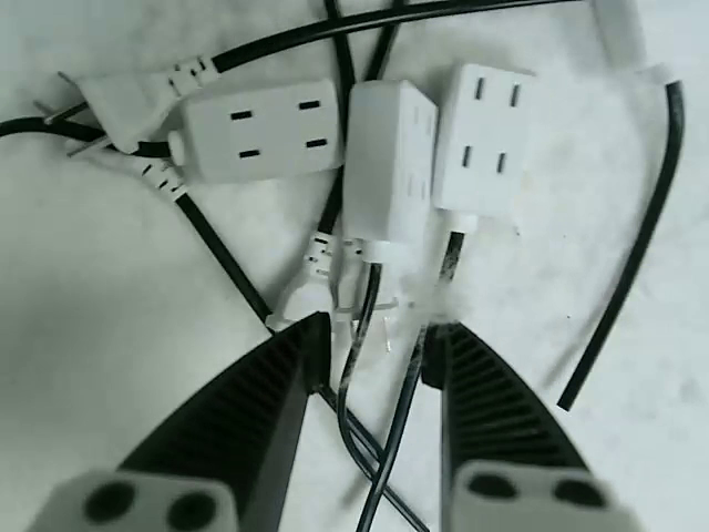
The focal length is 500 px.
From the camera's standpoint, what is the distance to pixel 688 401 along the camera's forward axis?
207 millimetres

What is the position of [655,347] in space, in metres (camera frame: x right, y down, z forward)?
(0.123, 0.035, 0.203)

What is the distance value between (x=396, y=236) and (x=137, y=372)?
0.366 ft

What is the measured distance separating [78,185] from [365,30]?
11.4 centimetres

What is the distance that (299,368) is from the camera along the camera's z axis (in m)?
0.115

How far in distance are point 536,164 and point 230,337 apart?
0.132 metres

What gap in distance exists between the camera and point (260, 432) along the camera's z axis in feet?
0.303

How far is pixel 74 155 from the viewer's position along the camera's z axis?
169mm

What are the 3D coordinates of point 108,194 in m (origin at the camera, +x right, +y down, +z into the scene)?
(-0.086, -0.023, 0.180)

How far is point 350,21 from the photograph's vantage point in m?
0.167

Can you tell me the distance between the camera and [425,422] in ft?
0.662

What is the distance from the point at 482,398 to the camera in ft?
0.326

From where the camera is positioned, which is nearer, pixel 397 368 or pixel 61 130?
pixel 61 130

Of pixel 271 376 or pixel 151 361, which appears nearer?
pixel 271 376

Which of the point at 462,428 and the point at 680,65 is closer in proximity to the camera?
the point at 462,428

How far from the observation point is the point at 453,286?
194 mm

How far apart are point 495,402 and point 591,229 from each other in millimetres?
122

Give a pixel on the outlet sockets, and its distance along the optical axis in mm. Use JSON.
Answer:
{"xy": [257, 145], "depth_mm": 161}
